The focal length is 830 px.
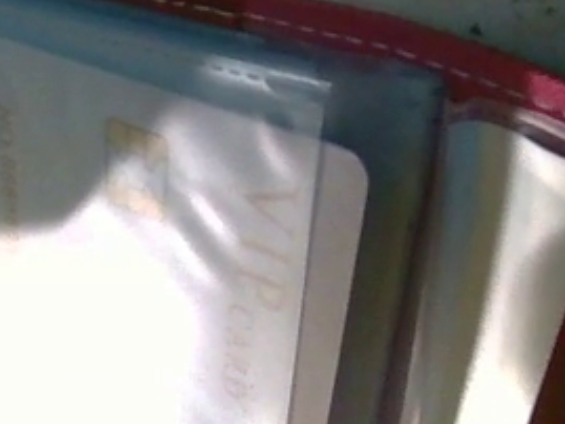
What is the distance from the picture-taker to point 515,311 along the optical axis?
3.30 inches

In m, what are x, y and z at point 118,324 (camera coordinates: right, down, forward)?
(-0.022, 0.015, 0.108)

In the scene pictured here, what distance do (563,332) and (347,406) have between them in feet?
0.08

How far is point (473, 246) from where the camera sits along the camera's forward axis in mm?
83

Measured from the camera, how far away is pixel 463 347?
89 mm

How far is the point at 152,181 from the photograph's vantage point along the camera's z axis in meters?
0.09

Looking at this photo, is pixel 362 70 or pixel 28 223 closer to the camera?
pixel 362 70

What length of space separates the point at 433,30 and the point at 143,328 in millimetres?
52

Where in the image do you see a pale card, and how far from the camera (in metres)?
[148, 292], 0.102 metres

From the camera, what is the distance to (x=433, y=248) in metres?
0.08

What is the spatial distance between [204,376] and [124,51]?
42mm

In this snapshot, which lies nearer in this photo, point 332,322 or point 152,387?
point 332,322

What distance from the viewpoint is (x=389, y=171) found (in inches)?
3.13

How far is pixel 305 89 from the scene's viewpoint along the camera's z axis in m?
0.08

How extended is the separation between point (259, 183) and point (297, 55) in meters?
0.01

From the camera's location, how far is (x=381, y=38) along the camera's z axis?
0.08m

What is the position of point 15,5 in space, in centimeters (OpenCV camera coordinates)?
(-3.2, -2.5, 9.5)
